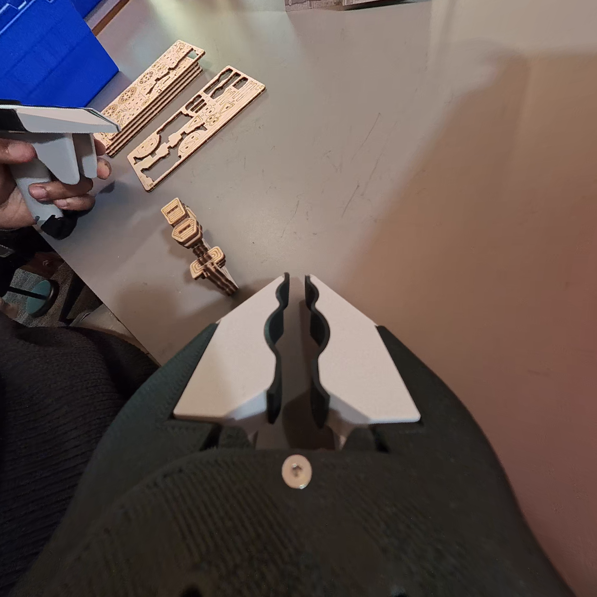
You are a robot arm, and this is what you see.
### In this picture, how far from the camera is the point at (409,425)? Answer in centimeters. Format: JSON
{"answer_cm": 6.2}

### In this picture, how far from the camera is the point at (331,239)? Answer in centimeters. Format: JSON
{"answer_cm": 17.0}

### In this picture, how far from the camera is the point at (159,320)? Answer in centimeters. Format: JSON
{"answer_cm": 19.7}

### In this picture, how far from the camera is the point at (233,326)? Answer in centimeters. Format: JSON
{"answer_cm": 9.3}

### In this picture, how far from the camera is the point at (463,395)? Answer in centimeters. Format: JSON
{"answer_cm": 11.6}

